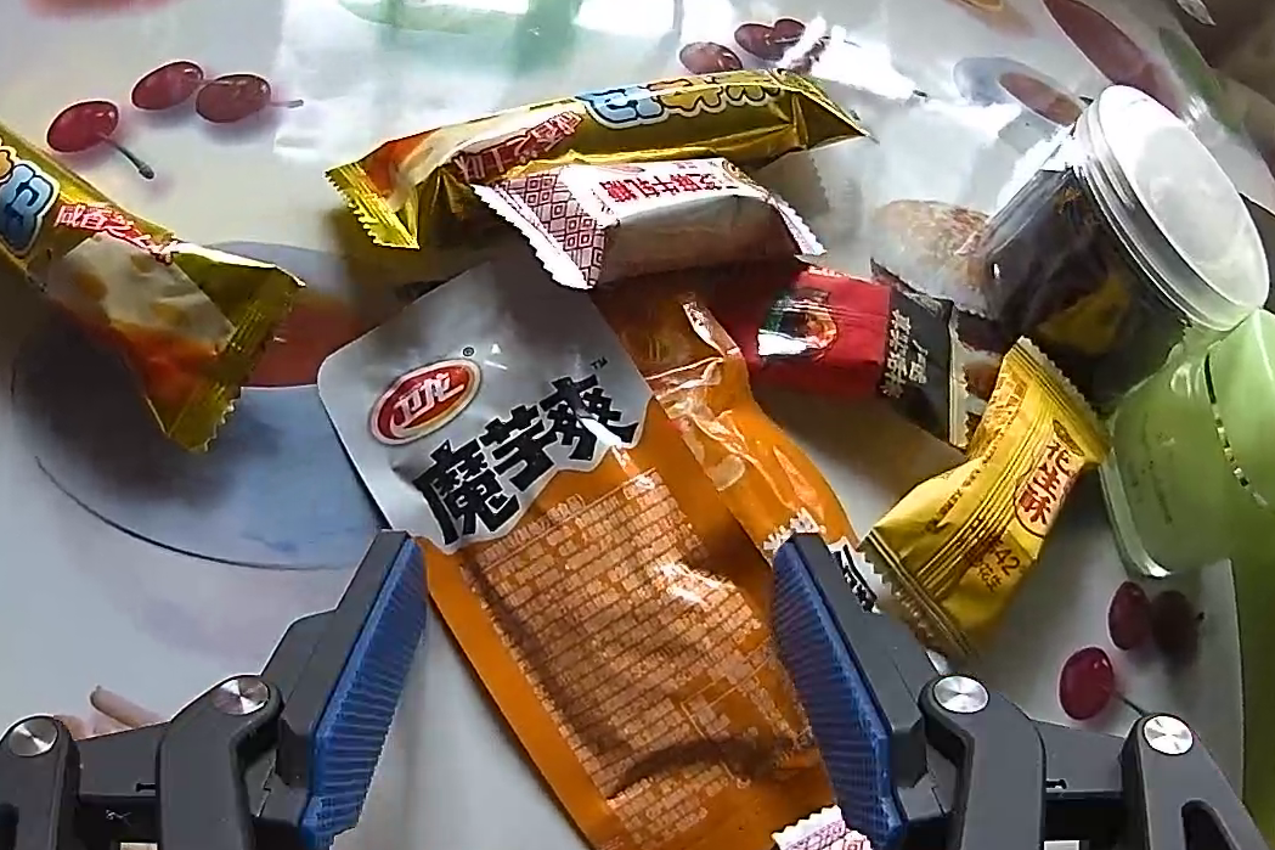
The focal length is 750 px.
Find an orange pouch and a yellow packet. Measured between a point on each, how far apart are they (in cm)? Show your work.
Orange pouch: pixel (601, 587), depth ≈ 12.3 cm
Yellow packet: pixel (959, 544), depth ≈ 13.1 cm
Offset in the image plane ≈ 7.1 cm
Depth offset = 13.1 − 12.3 = 0.8 cm
Distance = √(offset in the image plane² + depth offset²) = √(7.1² + 0.8²) = 7.1 cm
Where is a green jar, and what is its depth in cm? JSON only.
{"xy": [1229, 445], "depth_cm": 12.3}
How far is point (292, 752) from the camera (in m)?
0.07
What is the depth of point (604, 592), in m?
0.12
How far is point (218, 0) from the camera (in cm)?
17.9
